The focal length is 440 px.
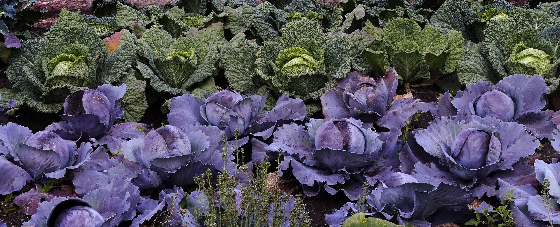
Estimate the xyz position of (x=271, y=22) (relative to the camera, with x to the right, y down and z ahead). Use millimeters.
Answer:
(-100, -1063, 5195)

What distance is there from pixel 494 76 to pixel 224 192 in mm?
3235

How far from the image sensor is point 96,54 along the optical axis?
4.23 meters

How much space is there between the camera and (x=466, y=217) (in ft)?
9.00

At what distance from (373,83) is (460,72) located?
106cm

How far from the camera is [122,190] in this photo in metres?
2.73

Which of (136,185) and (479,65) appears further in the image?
(479,65)

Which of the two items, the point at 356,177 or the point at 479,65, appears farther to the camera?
the point at 479,65

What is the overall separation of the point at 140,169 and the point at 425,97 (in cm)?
283

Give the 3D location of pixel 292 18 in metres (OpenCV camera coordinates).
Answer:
(0.15, -1.12, 5.25)

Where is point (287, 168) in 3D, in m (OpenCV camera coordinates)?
(0.06, 0.42, 3.40)

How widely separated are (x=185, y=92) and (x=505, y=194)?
2.83 metres

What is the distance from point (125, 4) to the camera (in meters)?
5.58

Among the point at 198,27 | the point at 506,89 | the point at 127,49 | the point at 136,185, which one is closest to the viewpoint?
the point at 136,185

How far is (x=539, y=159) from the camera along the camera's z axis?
9.99 ft

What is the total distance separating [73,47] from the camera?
4.24 meters

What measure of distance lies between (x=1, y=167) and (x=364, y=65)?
126 inches

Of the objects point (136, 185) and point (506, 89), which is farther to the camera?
point (506, 89)

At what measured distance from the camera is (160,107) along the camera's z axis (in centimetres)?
419

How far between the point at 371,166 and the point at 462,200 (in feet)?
2.41

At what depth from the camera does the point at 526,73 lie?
4059 mm

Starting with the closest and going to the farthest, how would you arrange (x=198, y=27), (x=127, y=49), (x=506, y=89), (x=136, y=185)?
(x=136, y=185), (x=506, y=89), (x=127, y=49), (x=198, y=27)

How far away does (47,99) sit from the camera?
3.99 meters
